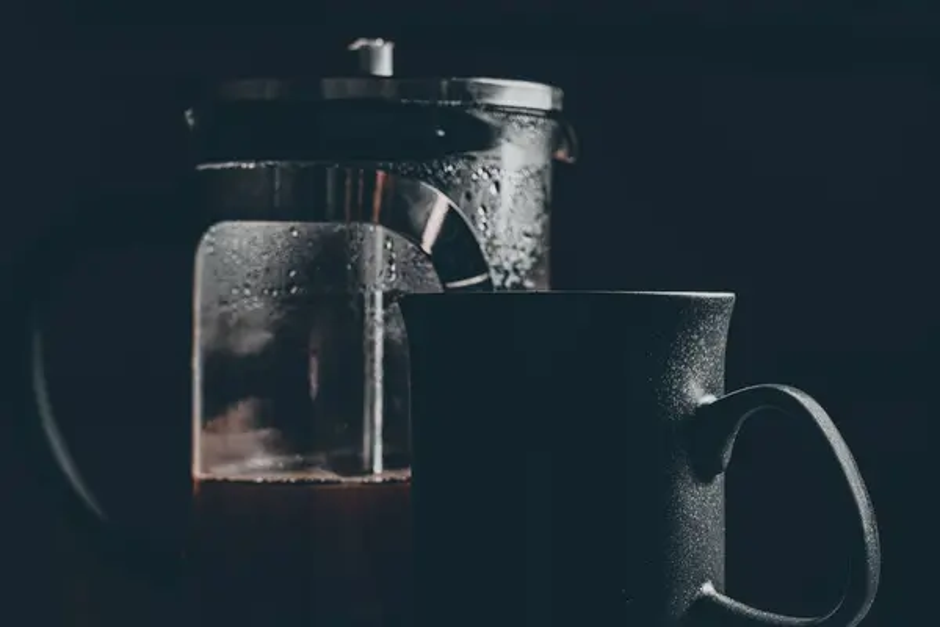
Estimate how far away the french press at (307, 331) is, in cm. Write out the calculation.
Edge pixels: (37, 283), (550, 283)
Actual size ≈ 15.0 cm
Size in pixels = 550 − 37 = 513 px
Focal length ≈ 2570 px
Depth = focal length × actual size / size in pixels = 2570 × 15.0 / 513 = 75.1 cm
